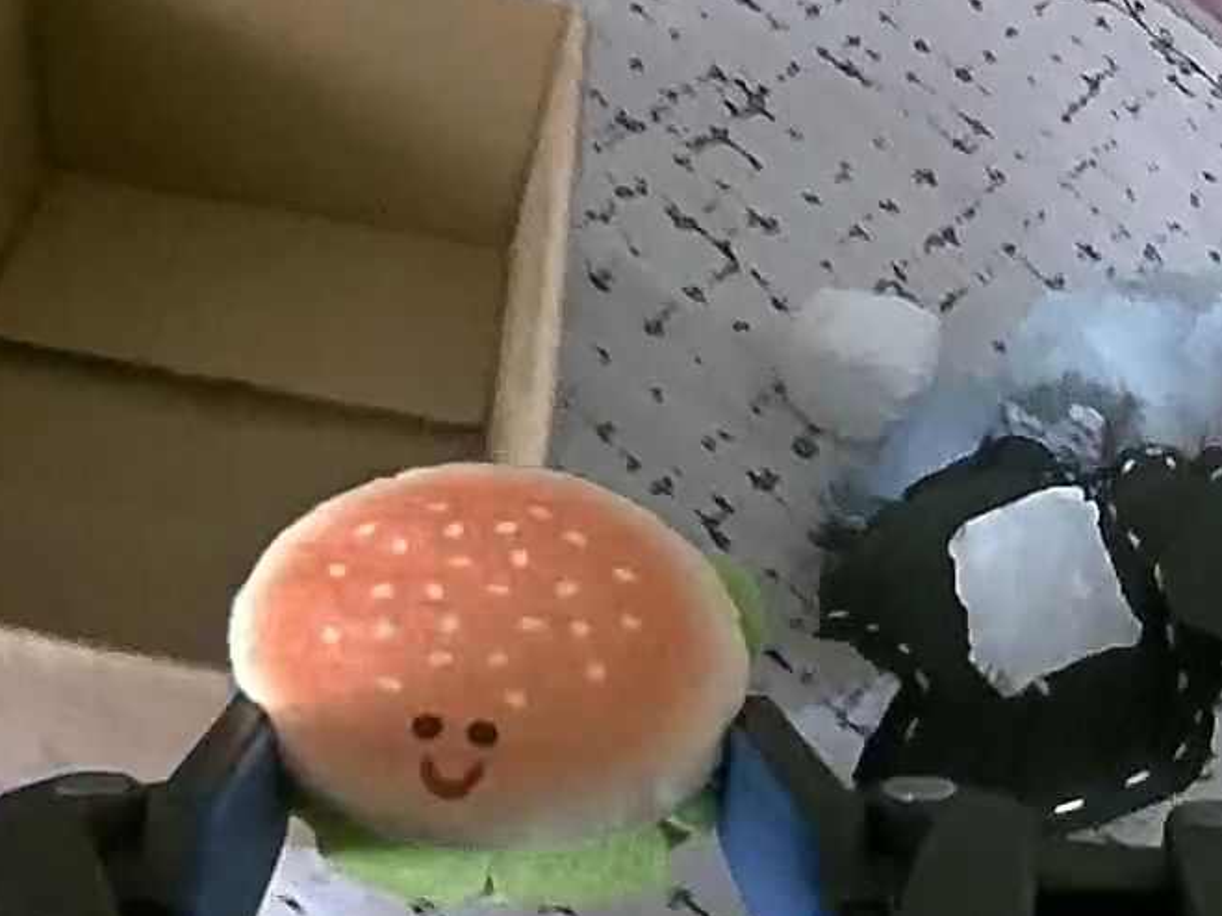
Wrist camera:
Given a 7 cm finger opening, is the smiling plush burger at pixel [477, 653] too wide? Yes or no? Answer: No.
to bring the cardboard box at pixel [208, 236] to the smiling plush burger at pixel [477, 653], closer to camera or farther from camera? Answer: Closer.
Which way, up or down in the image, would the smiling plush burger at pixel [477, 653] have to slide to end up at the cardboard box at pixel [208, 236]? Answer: Up.
